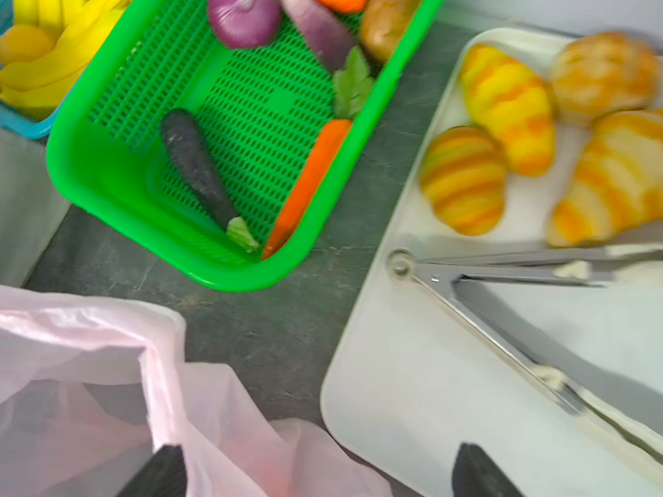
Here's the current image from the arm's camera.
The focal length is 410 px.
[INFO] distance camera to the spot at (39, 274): 44.8 cm
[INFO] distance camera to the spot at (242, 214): 40.2 cm
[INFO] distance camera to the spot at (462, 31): 41.4 cm
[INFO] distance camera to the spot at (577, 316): 31.5 cm
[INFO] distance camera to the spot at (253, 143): 42.1 cm
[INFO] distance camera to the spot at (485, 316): 31.7 cm
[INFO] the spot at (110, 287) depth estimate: 42.3 cm
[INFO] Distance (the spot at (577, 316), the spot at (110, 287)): 43.0 cm
